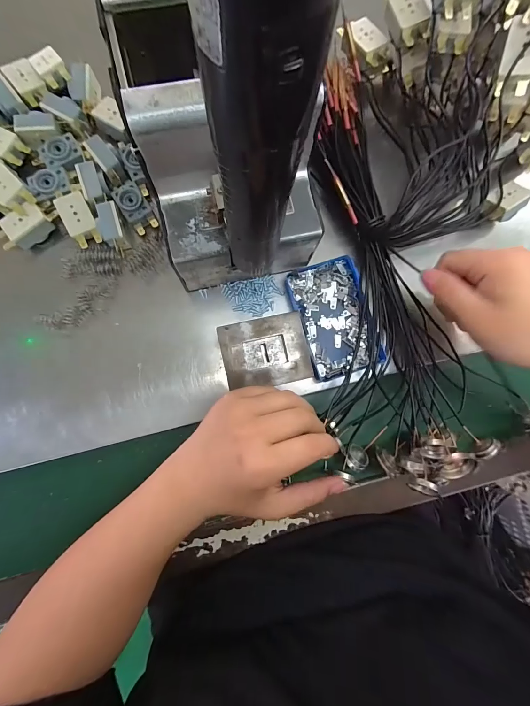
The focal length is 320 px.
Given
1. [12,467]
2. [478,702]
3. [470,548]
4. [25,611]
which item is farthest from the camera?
[470,548]

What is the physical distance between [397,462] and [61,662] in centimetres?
30.4

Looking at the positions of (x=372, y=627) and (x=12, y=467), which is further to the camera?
(x=12, y=467)

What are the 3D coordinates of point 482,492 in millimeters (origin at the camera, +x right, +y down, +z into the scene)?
(492, 315, 719)

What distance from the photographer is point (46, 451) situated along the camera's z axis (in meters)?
0.30

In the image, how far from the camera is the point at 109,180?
0.31m

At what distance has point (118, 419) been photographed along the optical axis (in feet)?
1.00

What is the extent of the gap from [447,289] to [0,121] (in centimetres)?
45.4

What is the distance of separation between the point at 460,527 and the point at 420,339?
28.69 inches

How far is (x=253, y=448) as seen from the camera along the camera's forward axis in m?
0.22

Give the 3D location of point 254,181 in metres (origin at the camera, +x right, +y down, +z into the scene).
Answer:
(-0.005, -0.077, 0.141)

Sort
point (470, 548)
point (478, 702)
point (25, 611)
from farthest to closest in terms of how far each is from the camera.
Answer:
point (470, 548)
point (25, 611)
point (478, 702)

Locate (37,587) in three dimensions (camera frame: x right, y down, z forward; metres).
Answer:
(-0.192, 0.198, 0.268)

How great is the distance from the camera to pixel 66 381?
0.972 feet

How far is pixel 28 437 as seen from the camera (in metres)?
0.30

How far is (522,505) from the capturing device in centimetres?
88.1

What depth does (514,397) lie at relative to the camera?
330 millimetres

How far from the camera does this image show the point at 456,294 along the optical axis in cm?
25.0

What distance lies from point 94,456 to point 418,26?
1.599 feet

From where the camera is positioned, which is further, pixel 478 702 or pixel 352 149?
pixel 352 149

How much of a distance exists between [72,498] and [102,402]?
103mm

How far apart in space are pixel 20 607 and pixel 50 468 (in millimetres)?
108

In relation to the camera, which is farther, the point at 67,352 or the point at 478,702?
the point at 67,352
